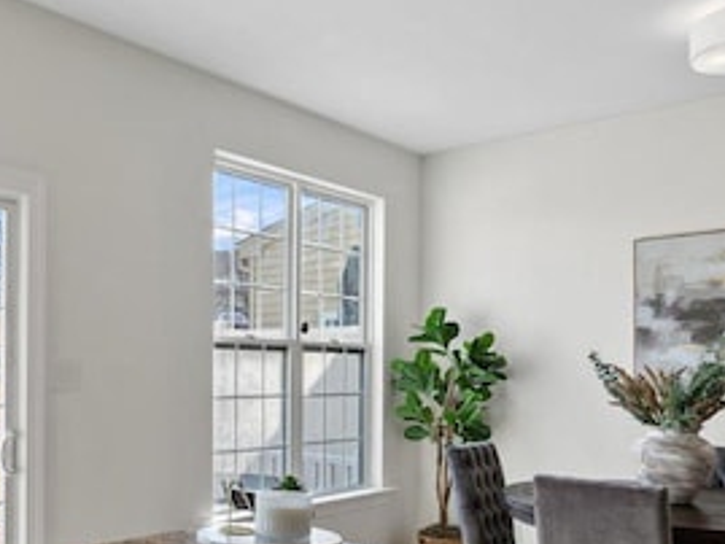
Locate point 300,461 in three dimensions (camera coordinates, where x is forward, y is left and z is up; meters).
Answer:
(4.46, 0.37, -1.08)

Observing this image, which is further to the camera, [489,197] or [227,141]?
[489,197]

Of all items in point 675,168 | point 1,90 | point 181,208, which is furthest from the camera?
point 675,168

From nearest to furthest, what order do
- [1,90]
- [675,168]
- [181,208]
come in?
[1,90], [181,208], [675,168]

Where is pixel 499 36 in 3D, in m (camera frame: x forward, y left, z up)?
(3.76, -0.54, 1.00)

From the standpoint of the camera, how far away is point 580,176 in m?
5.10

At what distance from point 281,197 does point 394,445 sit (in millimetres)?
1802

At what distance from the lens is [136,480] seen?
330 cm

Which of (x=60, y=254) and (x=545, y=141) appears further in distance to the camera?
(x=545, y=141)

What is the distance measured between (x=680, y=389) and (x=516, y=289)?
188cm

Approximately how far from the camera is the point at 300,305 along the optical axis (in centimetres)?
461

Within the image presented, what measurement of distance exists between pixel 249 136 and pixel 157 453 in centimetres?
173

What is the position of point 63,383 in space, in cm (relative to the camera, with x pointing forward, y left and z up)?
(302, 121, -45)

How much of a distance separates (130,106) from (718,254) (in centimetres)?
309

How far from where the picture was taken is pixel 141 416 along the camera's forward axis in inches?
132

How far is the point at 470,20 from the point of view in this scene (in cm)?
357

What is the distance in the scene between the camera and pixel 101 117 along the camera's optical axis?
3323 millimetres

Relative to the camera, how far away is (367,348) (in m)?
5.19

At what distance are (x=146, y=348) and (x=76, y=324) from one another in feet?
1.29

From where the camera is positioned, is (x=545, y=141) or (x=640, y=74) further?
(x=545, y=141)

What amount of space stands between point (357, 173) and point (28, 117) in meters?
2.38

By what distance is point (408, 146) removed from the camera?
5466mm

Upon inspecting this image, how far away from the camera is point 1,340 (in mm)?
2882
